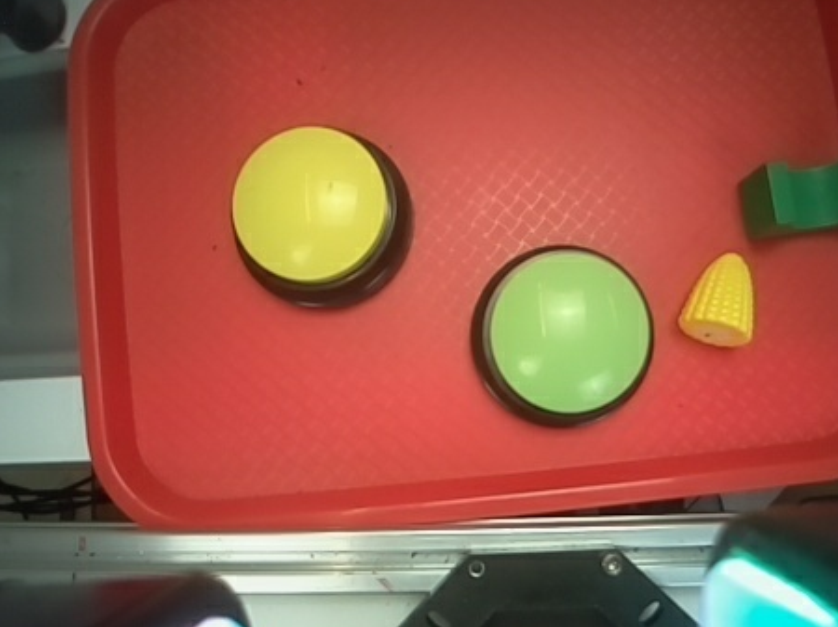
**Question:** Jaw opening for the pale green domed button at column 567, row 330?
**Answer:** 8.1cm

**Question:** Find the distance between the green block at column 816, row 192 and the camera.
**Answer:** 29.6cm

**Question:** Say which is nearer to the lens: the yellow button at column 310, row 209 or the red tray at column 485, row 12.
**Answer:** The yellow button

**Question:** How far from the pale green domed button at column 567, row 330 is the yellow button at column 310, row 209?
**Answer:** 12.5cm

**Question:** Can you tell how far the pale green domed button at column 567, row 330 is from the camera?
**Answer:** 27.3cm

